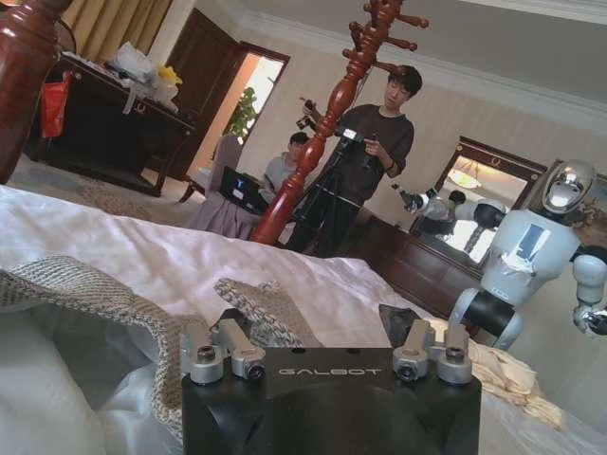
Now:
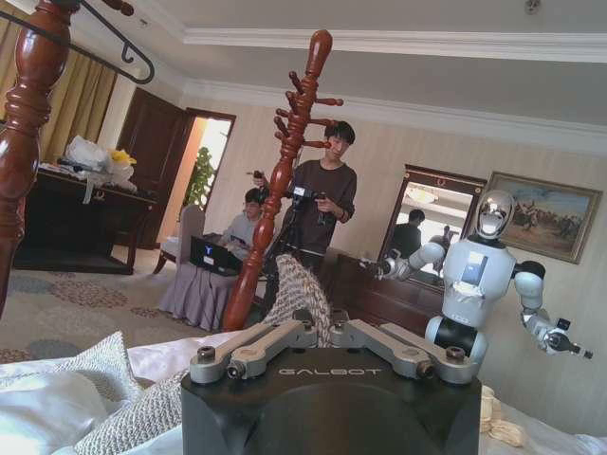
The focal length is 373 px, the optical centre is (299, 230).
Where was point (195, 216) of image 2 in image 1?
[233, 147]
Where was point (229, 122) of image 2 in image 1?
[281, 63]
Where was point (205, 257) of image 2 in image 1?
[235, 190]
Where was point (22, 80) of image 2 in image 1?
out of view
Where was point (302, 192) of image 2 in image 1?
[352, 135]
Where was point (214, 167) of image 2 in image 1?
[256, 111]
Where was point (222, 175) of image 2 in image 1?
[263, 120]
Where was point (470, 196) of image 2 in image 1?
[524, 183]
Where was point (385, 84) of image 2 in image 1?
[459, 44]
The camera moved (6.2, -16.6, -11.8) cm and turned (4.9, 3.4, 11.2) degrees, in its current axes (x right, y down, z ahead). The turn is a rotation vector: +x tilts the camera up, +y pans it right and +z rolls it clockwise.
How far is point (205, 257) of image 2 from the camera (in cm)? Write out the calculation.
In image 1: (235, 190)
Lens distortion: small
Without the rotation = (235, 190) rotated by (-4.9, -3.4, -11.2) degrees = (209, 237)
Shift in y = 237 - 257 = -20 px
Pixels from centre = 237 - 230 = 7 px
Depth = (focal length * move down - pixels from centre * move ahead) / shift = (373 * (-16.6) - 7 * (-11.8)) / (-20) = (-6191.8 - (-82.6)) / (-20) = -6109.2 / (-20) = 305.5 cm
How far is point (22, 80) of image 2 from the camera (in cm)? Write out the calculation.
In image 1: out of view, so can't triangulate
Estimated depth ~ 70.0 cm
